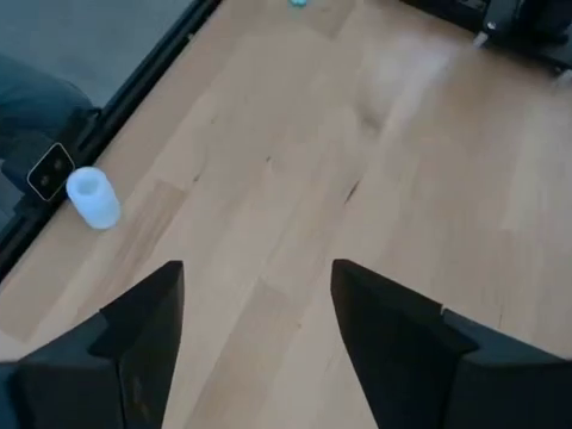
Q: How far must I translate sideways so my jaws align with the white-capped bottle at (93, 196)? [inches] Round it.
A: Left: 5 in
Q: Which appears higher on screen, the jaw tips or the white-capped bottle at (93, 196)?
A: The white-capped bottle at (93, 196)
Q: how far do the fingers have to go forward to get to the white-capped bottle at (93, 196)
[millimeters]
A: About 187 mm
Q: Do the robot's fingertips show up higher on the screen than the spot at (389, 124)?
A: No
